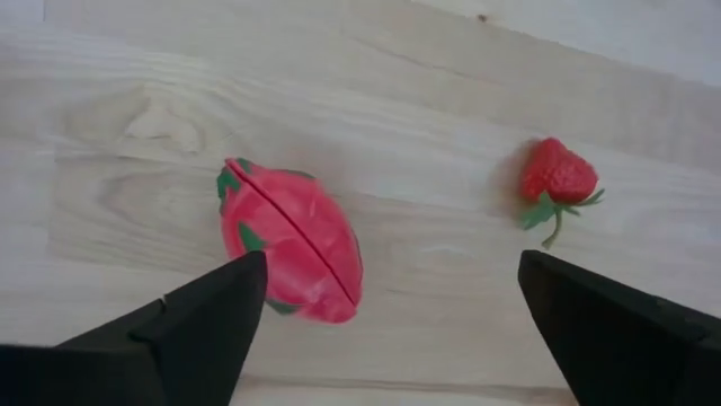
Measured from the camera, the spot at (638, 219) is 21.5 centimetres away.
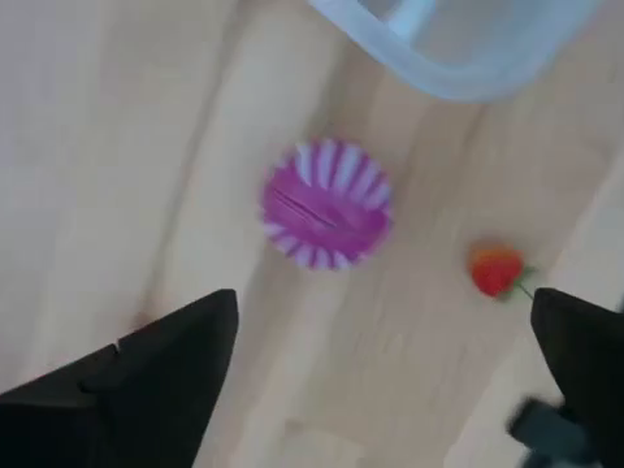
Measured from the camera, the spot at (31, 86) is 20.0 centimetres away.
